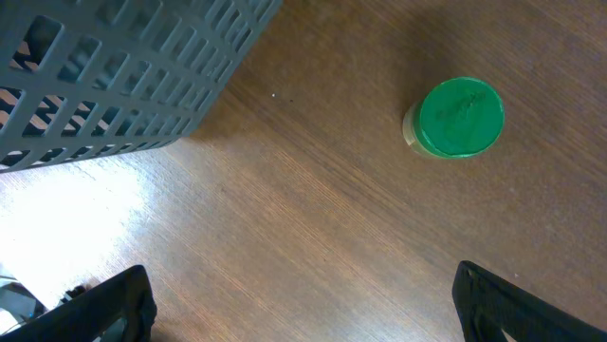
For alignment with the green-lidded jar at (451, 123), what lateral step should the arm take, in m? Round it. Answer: Right 0.12 m.
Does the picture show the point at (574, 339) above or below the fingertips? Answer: Below.
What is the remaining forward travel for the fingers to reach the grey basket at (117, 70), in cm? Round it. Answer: 12 cm.
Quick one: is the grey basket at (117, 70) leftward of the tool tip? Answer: Yes.
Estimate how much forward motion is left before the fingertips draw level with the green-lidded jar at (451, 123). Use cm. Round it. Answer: 17 cm.
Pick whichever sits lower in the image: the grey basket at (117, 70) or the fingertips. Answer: The fingertips.
